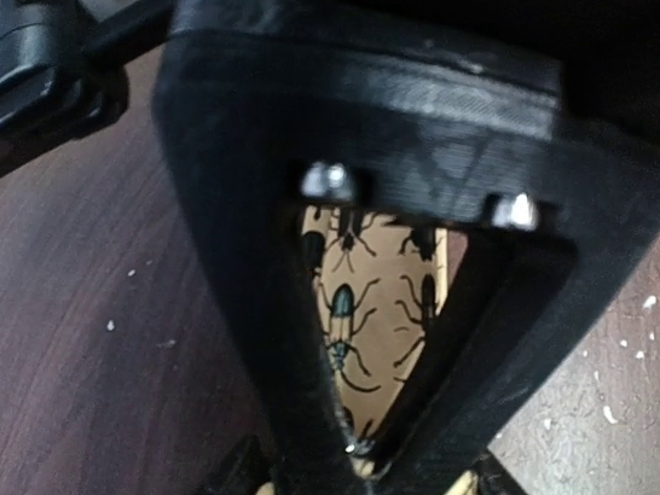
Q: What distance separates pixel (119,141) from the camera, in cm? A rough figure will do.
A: 19 cm
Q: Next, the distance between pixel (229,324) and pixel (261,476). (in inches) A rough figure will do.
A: 2 in
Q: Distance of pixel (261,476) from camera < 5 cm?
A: no
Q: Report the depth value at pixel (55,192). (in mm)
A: 172 mm
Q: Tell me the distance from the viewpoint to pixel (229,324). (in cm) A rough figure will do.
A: 5 cm
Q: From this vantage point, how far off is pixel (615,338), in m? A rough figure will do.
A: 0.11 m
